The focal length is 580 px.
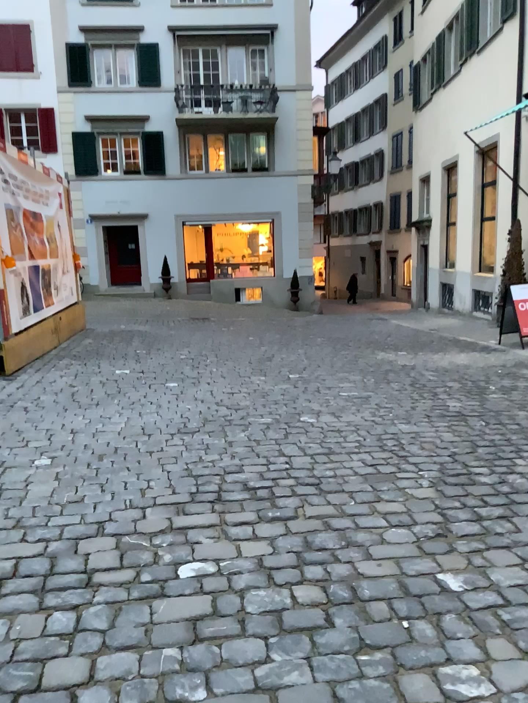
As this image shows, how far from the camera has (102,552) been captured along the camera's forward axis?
2.48 m

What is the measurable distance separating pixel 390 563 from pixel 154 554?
989 mm

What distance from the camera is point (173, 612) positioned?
2.07 m

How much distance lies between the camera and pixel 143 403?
4.89 meters

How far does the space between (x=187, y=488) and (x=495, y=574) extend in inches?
62.2

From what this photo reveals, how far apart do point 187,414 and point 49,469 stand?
1331 mm

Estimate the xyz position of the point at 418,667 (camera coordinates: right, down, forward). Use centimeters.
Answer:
(48, 101, 181)

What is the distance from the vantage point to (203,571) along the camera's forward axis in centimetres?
234

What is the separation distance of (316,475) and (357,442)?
70 cm

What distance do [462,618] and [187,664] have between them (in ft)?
3.16

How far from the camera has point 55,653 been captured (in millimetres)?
1861

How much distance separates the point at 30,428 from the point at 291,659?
3.03m

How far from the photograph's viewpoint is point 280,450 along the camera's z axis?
3793 mm

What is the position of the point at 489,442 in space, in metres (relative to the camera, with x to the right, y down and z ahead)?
(1.54, 0.67, 3.95)

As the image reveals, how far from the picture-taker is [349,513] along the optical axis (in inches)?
113

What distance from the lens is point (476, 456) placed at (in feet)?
12.1

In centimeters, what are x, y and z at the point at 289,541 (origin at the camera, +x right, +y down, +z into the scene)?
(11, 88, 258)

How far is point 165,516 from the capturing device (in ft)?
9.28
